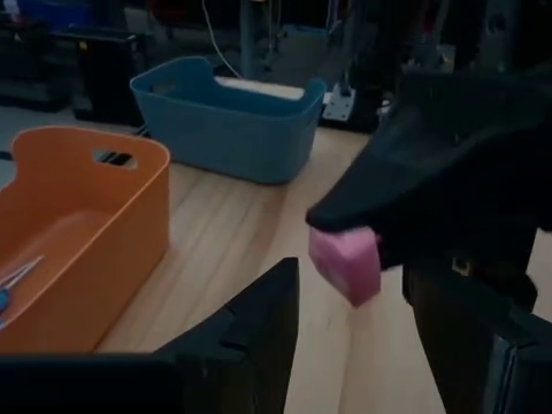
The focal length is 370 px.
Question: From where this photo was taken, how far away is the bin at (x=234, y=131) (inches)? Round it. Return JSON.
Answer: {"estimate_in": 20}

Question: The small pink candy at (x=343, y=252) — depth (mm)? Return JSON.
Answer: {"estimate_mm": 97}

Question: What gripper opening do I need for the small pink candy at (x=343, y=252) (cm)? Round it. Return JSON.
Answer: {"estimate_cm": 2}

